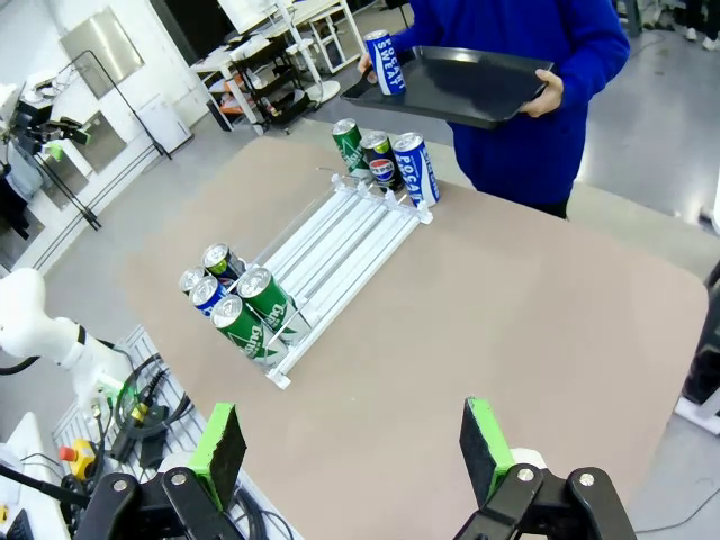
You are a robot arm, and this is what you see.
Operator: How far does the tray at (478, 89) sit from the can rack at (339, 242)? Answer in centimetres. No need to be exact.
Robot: 36 centimetres
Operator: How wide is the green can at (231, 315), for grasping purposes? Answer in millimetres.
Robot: 47 millimetres
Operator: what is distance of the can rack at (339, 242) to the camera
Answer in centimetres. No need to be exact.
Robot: 73 centimetres
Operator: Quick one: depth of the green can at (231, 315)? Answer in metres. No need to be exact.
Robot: 0.51 metres
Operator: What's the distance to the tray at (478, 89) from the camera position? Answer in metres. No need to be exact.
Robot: 0.62 metres
